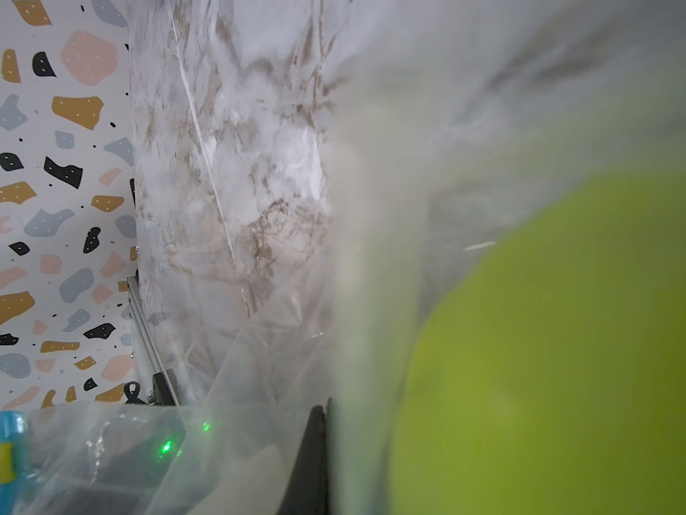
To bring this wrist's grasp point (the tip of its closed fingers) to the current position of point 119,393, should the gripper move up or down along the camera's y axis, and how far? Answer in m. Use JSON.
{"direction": "down", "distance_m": 0.213}

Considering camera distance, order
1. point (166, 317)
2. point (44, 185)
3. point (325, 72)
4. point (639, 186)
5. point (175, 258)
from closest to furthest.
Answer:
point (639, 186)
point (325, 72)
point (175, 258)
point (166, 317)
point (44, 185)

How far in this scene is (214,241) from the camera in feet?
0.643

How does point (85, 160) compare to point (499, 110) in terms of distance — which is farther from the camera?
point (85, 160)

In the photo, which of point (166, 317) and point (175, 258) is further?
point (166, 317)

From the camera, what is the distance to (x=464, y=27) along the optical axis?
72 millimetres

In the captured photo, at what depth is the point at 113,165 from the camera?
0.415 m

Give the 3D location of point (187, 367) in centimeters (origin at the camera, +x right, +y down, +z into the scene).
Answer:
(-15.6, 10.2, 27.9)

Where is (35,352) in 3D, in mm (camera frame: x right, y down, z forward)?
(-506, 146, 444)

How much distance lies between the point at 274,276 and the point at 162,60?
219mm

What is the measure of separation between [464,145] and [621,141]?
2.9 cm

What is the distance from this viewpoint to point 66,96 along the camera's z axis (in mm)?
353

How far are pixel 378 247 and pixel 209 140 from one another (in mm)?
149

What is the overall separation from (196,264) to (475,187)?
21.6cm

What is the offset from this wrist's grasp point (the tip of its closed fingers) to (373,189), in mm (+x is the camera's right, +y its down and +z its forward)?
(15, -71, 1)

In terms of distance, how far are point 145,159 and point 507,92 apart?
36.3cm

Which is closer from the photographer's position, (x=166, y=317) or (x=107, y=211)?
(x=166, y=317)

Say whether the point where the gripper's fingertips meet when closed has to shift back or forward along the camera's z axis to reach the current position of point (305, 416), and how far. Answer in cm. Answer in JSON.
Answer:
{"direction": "forward", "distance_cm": 3.9}

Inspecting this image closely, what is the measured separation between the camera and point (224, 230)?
0.598 feet

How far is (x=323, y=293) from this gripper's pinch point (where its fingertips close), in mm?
43

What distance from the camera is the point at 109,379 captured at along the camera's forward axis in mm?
546

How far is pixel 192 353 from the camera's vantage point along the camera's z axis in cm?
26.2

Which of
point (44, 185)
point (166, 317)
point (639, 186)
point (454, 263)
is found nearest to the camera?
point (639, 186)

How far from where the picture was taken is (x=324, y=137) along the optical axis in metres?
0.109

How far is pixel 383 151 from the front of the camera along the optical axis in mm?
92

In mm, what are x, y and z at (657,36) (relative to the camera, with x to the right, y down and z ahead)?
(53, -35, 51)

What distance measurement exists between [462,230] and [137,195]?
16.42 inches
